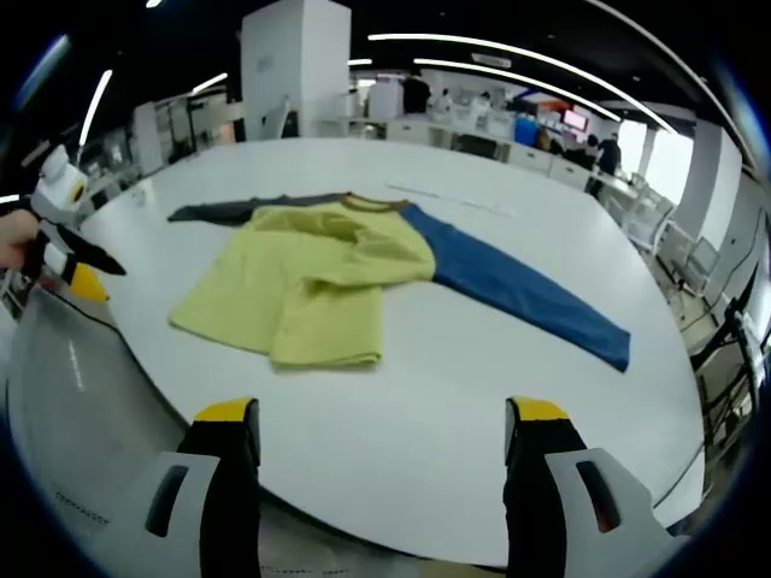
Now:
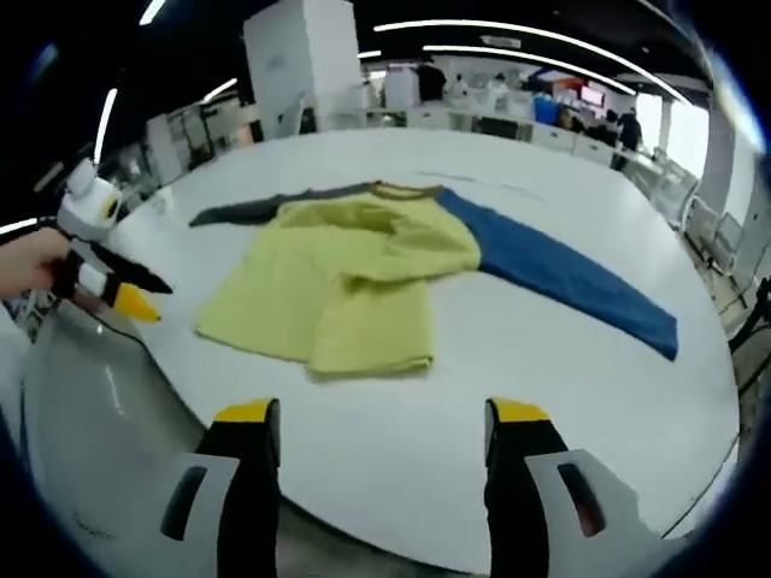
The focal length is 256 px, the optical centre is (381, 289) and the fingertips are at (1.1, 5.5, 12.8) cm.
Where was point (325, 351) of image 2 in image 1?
[286, 346]
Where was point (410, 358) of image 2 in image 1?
[360, 354]
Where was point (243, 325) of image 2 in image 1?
[214, 319]
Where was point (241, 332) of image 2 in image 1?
[212, 326]
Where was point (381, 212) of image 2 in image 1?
[345, 222]
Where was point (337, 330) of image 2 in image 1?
[298, 327]
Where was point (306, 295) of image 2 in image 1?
[272, 294]
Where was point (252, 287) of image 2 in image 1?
[224, 284]
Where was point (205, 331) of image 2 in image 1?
[179, 323]
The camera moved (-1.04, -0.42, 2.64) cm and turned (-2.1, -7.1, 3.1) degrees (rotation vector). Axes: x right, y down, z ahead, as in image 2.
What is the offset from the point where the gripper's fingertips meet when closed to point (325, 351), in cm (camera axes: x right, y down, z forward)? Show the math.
In image 1: (286, 346)
Lens distortion: too large to triangulate
Depth: about 20.9 cm
Right of the camera: about -4.7 cm
Down from the camera: about 5.3 cm
From the fingertips = (right, down, depth) - fingertips = (-4.7, 5.3, 20.9) - (1.1, 5.5, 12.8) = (-5.8, -0.2, 8.1) cm
Between the fingers? no
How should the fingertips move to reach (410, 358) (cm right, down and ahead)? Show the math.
In image 1: (360, 354)
Lens distortion: small
With the camera's turn undone = (360, 354) rotated by (2.1, 7.1, -3.1) degrees = (395, 344)
Shift in x = 395 - 410 = -15 px
Pixels from centre = 395 - 381 = 14 px
Depth = (focal length * move right - pixels from centre * move ahead) / shift = (256 * (-1.04) - 14 * 2.64) / (-15) = (-266.24 - 36.96) / (-15) = -303.2 / (-15) = 20.2 cm
Right of the camera: about 2.4 cm
Down from the camera: about 5.6 cm
From the fingertips = (right, down, depth) - fingertips = (2.4, 5.6, 20.2) - (1.1, 5.5, 12.8) = (1.3, 0.1, 7.4) cm
Between the fingers? no
